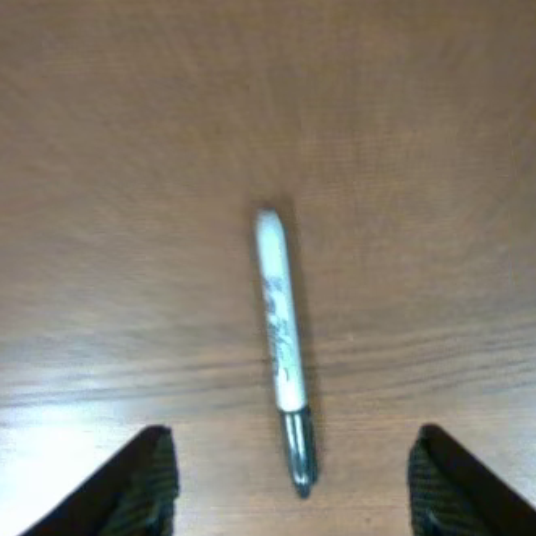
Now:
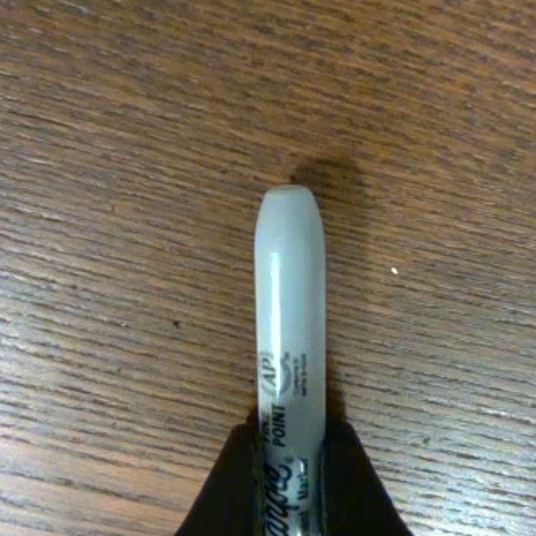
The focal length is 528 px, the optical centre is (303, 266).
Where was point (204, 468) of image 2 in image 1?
[243, 343]
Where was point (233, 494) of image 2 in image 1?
on the gripper
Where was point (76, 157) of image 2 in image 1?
[152, 237]
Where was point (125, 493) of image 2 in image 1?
[215, 364]
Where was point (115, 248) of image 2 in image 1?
[177, 265]
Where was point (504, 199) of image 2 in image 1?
[310, 196]
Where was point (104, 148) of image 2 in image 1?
[160, 230]
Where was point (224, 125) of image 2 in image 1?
[199, 206]
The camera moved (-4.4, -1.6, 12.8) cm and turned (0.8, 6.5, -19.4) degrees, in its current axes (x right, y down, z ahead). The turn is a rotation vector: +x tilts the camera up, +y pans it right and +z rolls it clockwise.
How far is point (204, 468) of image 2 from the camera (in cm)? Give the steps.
In image 1: (243, 343)
Lens distortion: small
Without the rotation = (243, 343) rotated by (-0.8, -6.5, 19.4) degrees = (158, 317)
Disparity in y = 317 - 468 = -151 px
Pixels from centre = 317 - 266 = 51 px
Depth = (focal length · move down - pixels from centre · move ahead) / disparity = (528 · (-1.6) - 51 · 12.8) / (-151) = (-844.8 - 652.8) / (-151) = -1497.6 / (-151) = 9.9 cm
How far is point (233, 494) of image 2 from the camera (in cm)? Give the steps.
In image 1: it moves with the camera, so can't triangulate
Depth ≈ 6.7 cm
